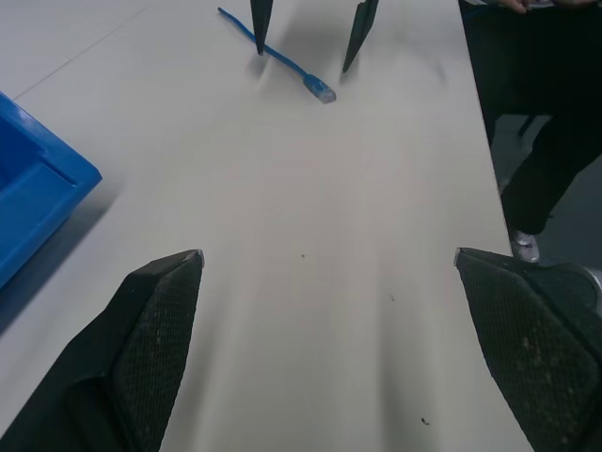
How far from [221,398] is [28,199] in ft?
0.424

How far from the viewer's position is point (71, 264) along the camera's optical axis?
0.193 m

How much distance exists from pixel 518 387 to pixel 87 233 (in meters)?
0.213

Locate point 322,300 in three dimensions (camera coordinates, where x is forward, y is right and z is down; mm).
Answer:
(176, 10, 35)

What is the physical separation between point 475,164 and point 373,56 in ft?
0.517

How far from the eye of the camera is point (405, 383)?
149mm

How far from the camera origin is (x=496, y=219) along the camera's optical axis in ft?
0.685

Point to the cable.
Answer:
(281, 57)

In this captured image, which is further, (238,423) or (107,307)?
(238,423)

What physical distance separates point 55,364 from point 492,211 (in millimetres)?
217

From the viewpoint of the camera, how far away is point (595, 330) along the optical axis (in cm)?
6.0

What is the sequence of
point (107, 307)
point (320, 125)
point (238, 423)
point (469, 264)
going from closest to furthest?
point (107, 307), point (469, 264), point (238, 423), point (320, 125)

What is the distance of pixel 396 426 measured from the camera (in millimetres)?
139

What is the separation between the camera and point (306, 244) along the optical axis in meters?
0.199

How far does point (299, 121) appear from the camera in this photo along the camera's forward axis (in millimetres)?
276

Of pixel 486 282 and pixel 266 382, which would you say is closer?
pixel 486 282

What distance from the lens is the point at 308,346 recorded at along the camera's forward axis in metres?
0.161

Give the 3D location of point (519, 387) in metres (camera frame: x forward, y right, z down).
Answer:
(0.072, 0.043, 0.032)
